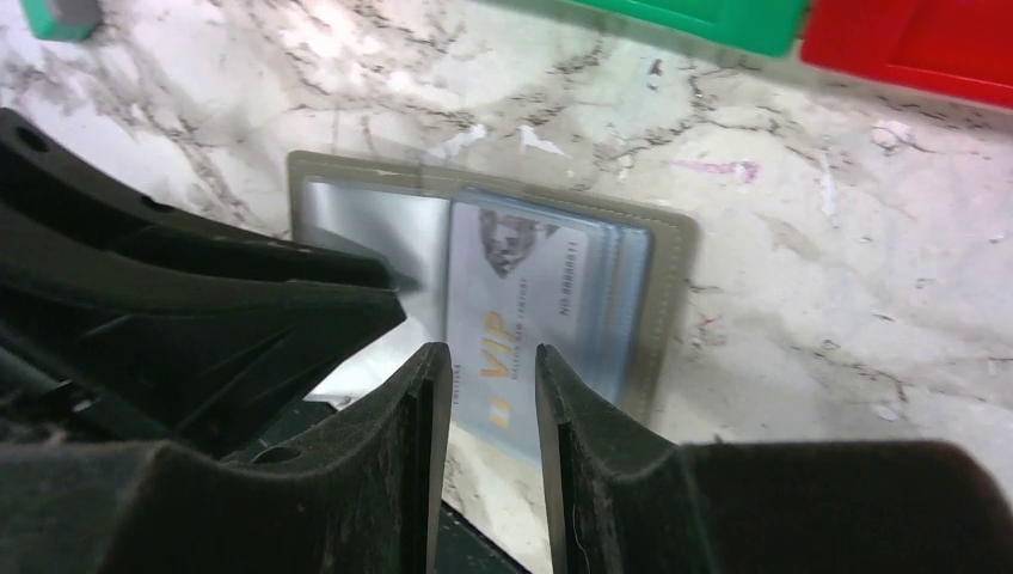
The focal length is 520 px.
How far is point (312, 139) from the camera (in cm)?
23.1
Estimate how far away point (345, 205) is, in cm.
22.1
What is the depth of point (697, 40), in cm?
14.1
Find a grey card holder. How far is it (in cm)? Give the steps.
Pixel: (378, 209)
Opposite edges: (454, 415), (496, 177)
Apparent size = sqrt((496 - 454)^2 + (415 - 177)^2) = 242 px
Actual size ≈ 9.9 cm
Distance = focal length * actual size / apparent size = 520 * 9.9 / 242 = 21.3 cm
